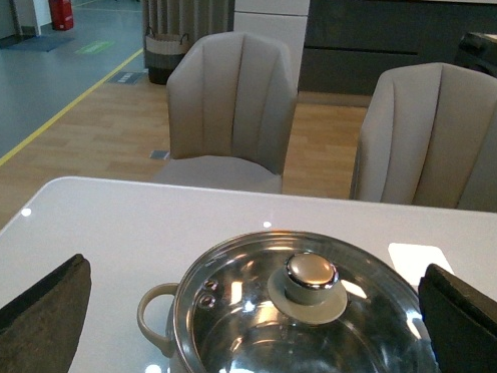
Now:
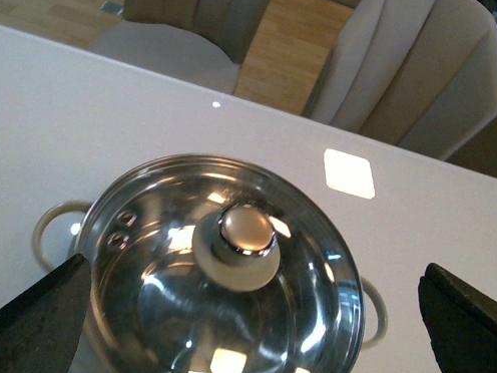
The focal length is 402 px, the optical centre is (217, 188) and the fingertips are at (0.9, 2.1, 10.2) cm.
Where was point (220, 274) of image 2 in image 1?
[298, 313]
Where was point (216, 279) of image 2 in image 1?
[296, 317]
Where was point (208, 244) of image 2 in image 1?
[282, 290]
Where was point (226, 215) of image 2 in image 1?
[291, 261]
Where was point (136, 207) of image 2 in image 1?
[218, 280]
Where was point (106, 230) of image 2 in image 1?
[197, 294]
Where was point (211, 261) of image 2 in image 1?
[288, 303]
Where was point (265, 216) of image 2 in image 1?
[324, 259]
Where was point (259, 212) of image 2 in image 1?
[319, 256]
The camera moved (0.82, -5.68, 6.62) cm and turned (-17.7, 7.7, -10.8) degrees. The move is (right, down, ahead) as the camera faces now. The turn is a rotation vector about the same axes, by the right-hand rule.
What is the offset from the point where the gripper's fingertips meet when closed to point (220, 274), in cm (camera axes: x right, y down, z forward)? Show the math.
Match in image 1: (298, 313)
Lens distortion: small
With the camera's turn undone = (298, 313) rotated by (17.7, -7.7, 10.8) degrees = (228, 192)
Parallax in y = 192 - 274 = -82 px
Pixels from centre = 192 - 188 = 4 px
Depth = (focal length · move down - pixels from centre · move ahead) / parallax = (402 · (-5.68) - 4 · 6.62) / (-82) = (-2283.36 - 26.48) / (-82) = -2309.84 / (-82) = 28.2 cm
Right of the camera = (x - centre x) · depth / focal length = (220 - 217) · 28.2 / 402 = 0.2 cm
Down from the camera = (y - centre y) · depth / focal length = (274 - 188) · 28.2 / 402 = 6.0 cm
From the fingertips = (right, down, depth) - fingertips = (0.2, 6.0, 28.2) - (0.9, 2.1, 10.2) = (-0.7, 3.9, 18.0) cm
Is that point where the fingertips would close? no
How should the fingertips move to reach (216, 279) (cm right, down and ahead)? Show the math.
Match in image 1: (296, 317)
Lens distortion: small
With the camera's turn undone = (296, 317) rotated by (17.7, -7.7, 10.8) degrees = (226, 195)
Parallax in y = 195 - 279 = -84 px
Pixels from centre = 195 - 188 = 7 px
Depth = (focal length · move down - pixels from centre · move ahead) / parallax = (402 · (-5.68) - 7 · 6.62) / (-84) = (-2283.36 - 46.34) / (-84) = -2329.7 / (-84) = 27.7 cm
Right of the camera = (x - centre x) · depth / focal length = (216 - 217) · 27.7 / 402 = -0.1 cm
Down from the camera = (y - centre y) · depth / focal length = (279 - 188) · 27.7 / 402 = 6.3 cm
From the fingertips = (right, down, depth) - fingertips = (-0.1, 6.3, 27.7) - (0.9, 2.1, 10.2) = (-1.0, 4.2, 17.5) cm
Is that point where the fingertips would close? no
